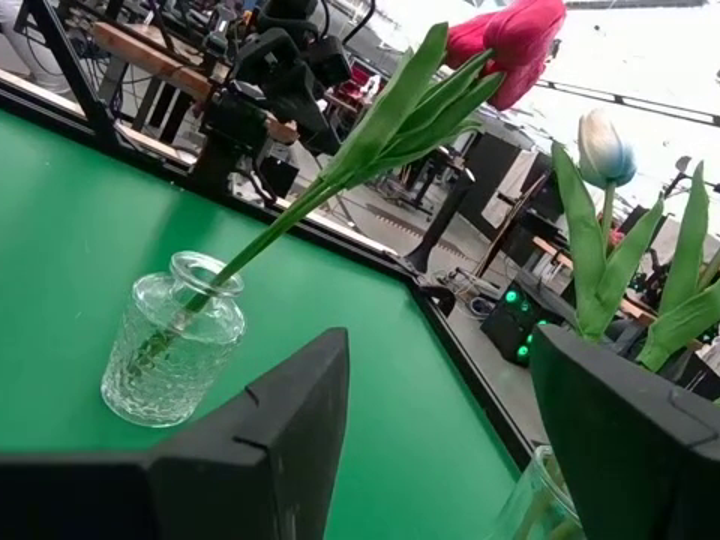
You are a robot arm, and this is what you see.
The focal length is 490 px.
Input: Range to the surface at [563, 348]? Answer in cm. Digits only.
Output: 8.8
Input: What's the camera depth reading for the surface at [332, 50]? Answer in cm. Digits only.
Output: 57.2
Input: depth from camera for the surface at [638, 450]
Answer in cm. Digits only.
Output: 6.6
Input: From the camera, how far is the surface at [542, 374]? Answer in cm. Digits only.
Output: 9.6
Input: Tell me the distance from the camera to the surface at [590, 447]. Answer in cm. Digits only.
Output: 7.9
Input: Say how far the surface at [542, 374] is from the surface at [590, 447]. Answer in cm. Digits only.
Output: 2.0
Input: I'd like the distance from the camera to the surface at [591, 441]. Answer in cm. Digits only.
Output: 7.8
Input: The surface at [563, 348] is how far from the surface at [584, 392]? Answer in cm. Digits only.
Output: 1.1
